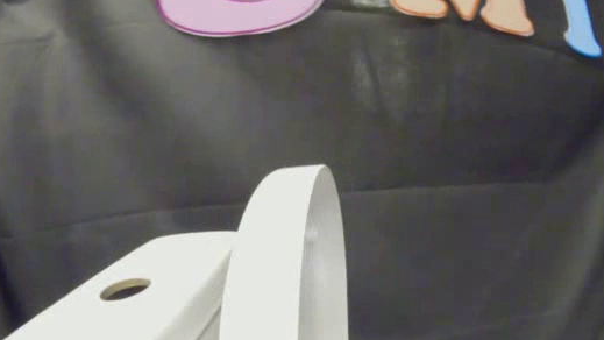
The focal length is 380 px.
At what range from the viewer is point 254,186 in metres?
0.625

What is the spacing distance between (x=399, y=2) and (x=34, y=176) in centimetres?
69.1

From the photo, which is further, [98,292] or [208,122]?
[208,122]

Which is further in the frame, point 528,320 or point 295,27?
point 528,320

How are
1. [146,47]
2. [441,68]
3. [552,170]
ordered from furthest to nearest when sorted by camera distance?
[552,170] > [441,68] > [146,47]

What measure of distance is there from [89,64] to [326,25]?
0.392m

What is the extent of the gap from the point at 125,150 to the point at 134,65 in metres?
0.164

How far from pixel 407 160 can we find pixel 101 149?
0.519 metres

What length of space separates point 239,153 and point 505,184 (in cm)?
53.3

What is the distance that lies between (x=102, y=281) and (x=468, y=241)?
66.5 centimetres

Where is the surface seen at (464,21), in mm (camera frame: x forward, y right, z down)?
(635, 293, -349)

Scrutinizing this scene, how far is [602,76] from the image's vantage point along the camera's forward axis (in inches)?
29.01

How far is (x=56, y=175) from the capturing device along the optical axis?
21.50 inches

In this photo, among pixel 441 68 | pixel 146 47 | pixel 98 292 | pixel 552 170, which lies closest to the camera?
pixel 98 292

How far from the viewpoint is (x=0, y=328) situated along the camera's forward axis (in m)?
0.431

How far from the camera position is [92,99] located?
55.9cm

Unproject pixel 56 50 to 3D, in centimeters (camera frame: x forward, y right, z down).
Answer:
(53.5, -41.2, -27.6)

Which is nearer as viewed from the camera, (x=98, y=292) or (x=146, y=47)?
(x=98, y=292)

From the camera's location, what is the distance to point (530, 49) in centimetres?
67.6

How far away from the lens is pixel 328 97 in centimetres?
63.2

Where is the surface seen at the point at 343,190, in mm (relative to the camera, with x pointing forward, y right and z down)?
(653, 71, 39)

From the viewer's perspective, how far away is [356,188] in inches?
25.88

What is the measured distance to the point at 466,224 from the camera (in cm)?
70.7
